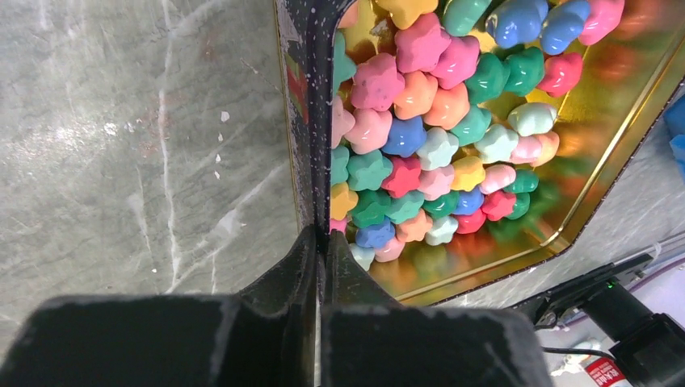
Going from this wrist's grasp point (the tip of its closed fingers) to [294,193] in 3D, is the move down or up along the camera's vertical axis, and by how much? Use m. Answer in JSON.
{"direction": "up", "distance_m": 0.019}

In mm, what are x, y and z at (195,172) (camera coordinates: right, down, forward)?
(-65, -10, 155)

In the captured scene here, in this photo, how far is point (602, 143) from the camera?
191mm

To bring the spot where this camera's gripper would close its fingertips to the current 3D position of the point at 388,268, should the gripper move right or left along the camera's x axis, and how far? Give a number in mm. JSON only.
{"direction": "right", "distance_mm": 35}

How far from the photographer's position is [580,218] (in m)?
0.21

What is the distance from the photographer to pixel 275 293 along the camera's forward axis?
0.08 m

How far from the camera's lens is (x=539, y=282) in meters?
0.42

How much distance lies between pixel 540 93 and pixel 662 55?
0.05 m

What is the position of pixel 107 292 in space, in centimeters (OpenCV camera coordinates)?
(-12.1, 5.0, 17.9)

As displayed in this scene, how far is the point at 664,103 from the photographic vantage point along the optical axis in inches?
6.34

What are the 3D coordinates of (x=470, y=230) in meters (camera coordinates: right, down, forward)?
(0.086, 0.023, 0.233)

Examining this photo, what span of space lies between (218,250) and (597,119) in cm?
21.9

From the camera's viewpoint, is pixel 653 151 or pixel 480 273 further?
pixel 653 151

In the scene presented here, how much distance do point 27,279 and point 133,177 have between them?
73 mm

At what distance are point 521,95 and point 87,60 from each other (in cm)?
18.6

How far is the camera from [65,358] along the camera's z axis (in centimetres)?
3.0

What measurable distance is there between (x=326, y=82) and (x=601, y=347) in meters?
0.99

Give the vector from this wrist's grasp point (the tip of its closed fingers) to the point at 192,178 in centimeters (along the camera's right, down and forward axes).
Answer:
(-6.1, -2.5, 0.7)

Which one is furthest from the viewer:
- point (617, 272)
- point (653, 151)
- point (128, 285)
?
point (617, 272)

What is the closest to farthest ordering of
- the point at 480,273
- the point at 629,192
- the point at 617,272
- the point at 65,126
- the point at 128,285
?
the point at 65,126 < the point at 128,285 < the point at 480,273 < the point at 629,192 < the point at 617,272

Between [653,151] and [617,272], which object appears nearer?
[653,151]

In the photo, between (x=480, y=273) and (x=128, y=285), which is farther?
(x=480, y=273)

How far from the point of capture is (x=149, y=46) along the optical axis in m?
0.12

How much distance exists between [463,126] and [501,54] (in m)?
0.04

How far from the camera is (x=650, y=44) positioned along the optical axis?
0.518ft

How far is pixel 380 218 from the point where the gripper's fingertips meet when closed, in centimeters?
4.7

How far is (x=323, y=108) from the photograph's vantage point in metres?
0.10
